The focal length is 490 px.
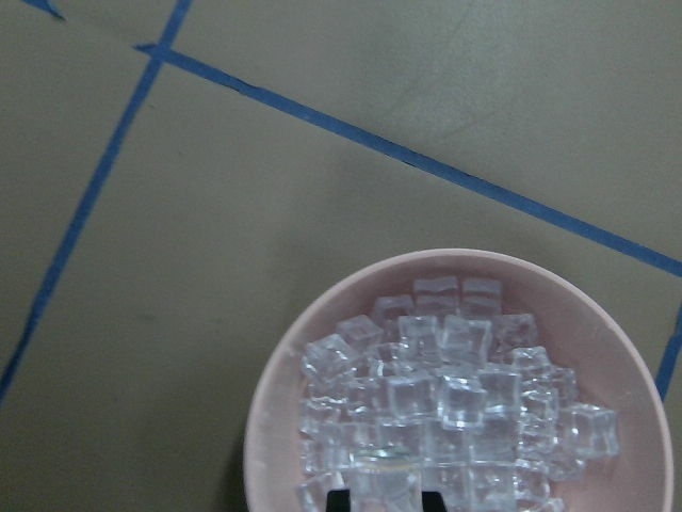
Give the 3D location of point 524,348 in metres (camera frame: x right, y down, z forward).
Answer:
(0.104, 0.053, 0.280)

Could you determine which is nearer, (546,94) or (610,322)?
(610,322)

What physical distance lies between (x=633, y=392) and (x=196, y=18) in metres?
0.36

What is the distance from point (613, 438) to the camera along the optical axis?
26.1 centimetres

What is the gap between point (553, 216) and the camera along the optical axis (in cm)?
33.9

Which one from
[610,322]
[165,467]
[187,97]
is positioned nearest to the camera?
[610,322]

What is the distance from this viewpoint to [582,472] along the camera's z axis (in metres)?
0.28

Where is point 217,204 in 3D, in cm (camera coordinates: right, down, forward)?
(-8.5, -3.4, 33.8)

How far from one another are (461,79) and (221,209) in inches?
7.54

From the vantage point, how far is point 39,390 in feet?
1.07

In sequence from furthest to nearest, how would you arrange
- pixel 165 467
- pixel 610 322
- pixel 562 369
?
pixel 165 467 → pixel 562 369 → pixel 610 322

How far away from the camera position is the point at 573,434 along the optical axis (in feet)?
0.89

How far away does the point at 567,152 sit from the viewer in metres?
0.34

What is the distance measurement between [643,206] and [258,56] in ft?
0.94

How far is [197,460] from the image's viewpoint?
0.32 m

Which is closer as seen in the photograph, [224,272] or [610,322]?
[610,322]

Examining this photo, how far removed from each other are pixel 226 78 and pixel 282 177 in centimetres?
8.2

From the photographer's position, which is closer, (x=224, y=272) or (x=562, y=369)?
(x=562, y=369)

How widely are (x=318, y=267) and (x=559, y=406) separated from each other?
16.8cm

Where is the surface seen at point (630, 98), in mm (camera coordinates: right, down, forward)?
(203, -110, 347)

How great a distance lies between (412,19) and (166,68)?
17.8cm

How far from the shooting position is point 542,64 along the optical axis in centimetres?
34.9

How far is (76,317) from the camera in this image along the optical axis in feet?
1.08
